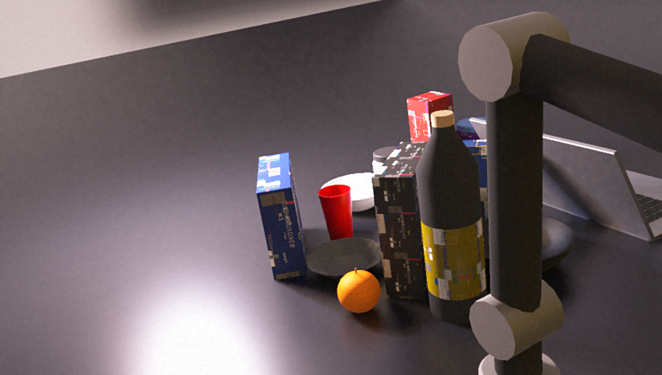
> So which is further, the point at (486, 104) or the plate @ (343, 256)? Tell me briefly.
The plate @ (343, 256), by depth.
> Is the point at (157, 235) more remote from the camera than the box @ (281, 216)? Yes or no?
yes
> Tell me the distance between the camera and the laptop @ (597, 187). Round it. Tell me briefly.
Estimated at 106 centimeters.
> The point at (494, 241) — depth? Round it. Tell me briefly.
69 centimeters.
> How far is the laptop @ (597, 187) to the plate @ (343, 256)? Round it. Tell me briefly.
Somewhere around 46 centimeters.
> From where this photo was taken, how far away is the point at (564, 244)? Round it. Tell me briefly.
About 105 centimeters from the camera.
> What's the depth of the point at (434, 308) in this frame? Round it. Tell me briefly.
Looks like 95 centimeters.
